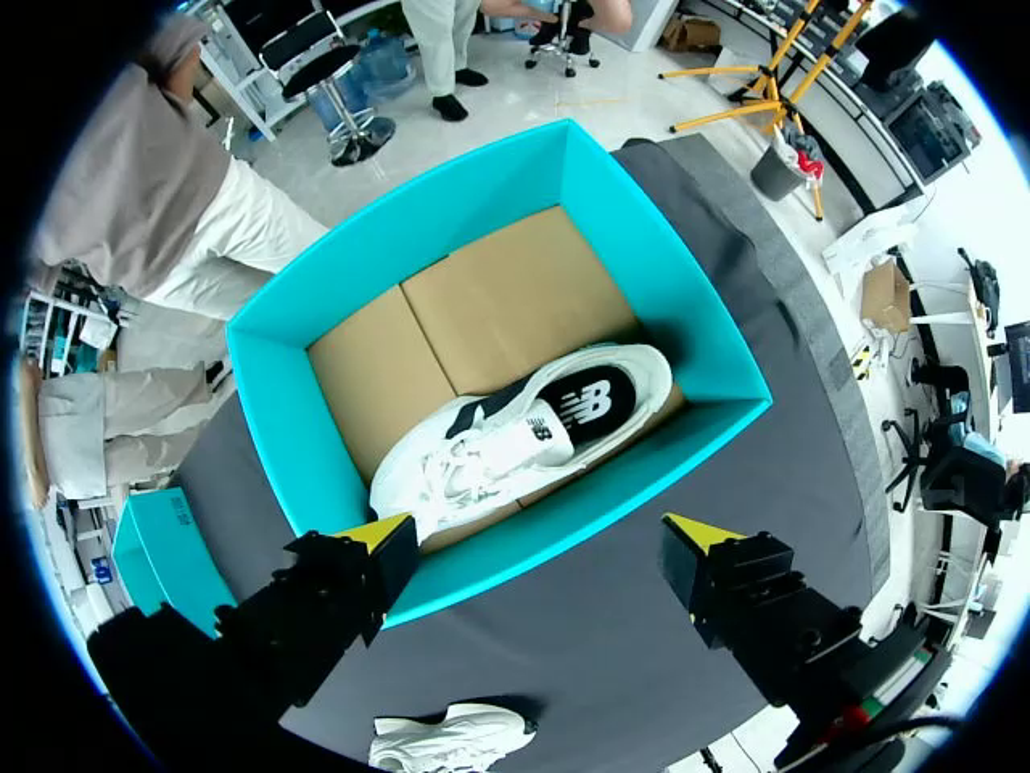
**Question:** I'd like to know the width of the shoe near (485, 451). (Unit: centimeters)
**Answer:** About 8.2 centimetres

**Question:** what depth is the shoe near (485, 451) at
(Unit: centimeters)
**Answer:** About 25.5 centimetres

